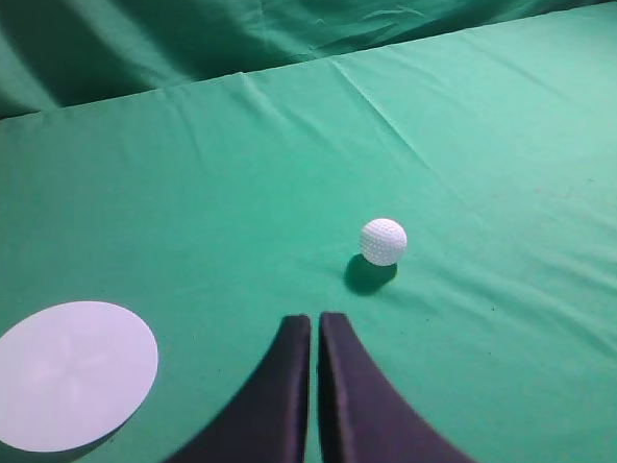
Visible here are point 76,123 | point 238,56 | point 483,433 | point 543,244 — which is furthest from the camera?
point 238,56

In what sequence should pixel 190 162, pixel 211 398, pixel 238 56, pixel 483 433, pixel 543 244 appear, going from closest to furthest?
pixel 483 433
pixel 211 398
pixel 543 244
pixel 190 162
pixel 238 56

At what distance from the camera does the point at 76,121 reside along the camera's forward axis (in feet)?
2.084

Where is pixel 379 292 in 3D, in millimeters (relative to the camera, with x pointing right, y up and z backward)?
(58, -50, -421)

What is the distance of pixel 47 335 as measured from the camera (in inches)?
15.31

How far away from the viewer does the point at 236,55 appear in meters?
0.731

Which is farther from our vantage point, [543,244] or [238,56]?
[238,56]

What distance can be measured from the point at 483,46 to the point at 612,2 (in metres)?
0.302

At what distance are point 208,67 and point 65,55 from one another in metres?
0.184

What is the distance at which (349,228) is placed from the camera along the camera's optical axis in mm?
478

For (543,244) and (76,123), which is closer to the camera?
(543,244)

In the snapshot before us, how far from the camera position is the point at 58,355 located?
1.243ft

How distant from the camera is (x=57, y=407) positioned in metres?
0.350

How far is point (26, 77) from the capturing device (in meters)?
0.640

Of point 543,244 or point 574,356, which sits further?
point 543,244

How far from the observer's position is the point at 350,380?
88mm

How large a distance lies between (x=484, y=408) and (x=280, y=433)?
0.313 metres

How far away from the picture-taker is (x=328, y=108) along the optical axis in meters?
0.640

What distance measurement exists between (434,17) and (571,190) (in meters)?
0.426

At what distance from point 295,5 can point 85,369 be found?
56.0 centimetres

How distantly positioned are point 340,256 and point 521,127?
0.969 ft

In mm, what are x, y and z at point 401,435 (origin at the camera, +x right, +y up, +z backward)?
(13, -28, -73)

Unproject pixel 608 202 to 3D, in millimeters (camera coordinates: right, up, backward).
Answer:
(284, 27, -491)
